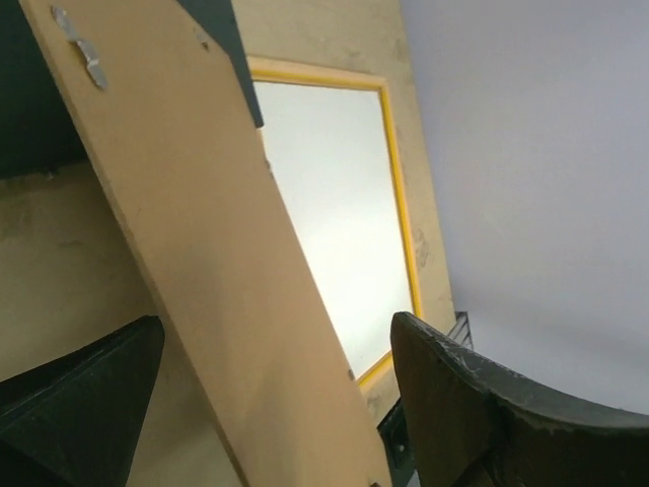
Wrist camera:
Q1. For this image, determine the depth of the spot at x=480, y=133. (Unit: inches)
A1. 32.4 in

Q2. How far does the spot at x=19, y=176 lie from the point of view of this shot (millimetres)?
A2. 273 mm

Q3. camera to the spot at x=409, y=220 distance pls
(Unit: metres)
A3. 0.756 m

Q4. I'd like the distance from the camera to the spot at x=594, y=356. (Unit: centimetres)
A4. 83.5 cm

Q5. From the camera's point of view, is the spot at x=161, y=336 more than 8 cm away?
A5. yes

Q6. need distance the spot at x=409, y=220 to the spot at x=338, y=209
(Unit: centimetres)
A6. 20.2 cm

